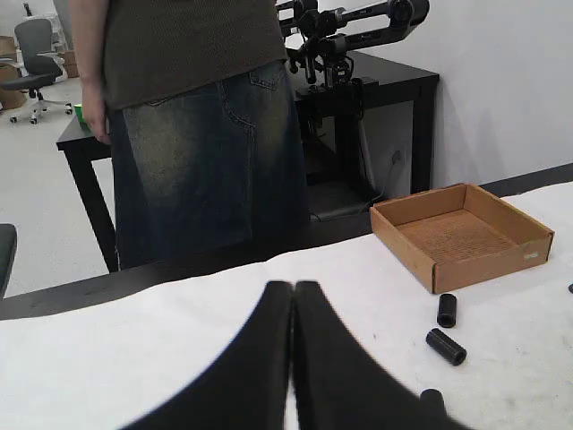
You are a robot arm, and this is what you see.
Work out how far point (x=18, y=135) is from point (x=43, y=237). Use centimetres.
My estimate is 147 cm.
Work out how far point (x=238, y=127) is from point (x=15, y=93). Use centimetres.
My estimate is 339 cm.
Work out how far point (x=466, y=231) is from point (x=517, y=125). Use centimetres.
My estimate is 44 cm.
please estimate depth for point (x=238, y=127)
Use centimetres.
70 cm from the camera.
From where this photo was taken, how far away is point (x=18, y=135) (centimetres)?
I'd say 303 cm.
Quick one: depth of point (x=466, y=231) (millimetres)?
Looks like 516 mm.
